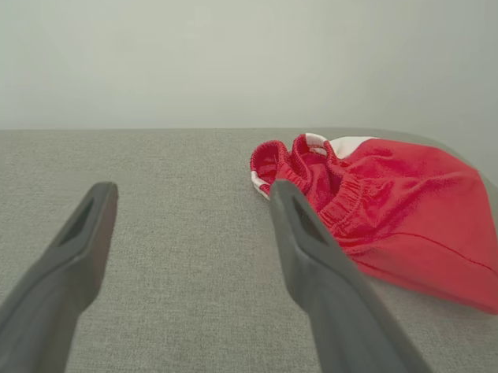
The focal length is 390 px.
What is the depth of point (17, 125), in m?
0.61
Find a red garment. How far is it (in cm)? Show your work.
Pixel: (397, 197)
Edges: (250, 167), (497, 240)
Span in the image = sqrt((497 - 250)^2 + (240 - 167)^2) = 258 px
True span ≈ 18.0 cm
Distance = focal length * true span / span in the image = 390 * 18.0 / 258 = 27.2 cm
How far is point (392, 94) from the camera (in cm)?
55.4
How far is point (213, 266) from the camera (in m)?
0.28
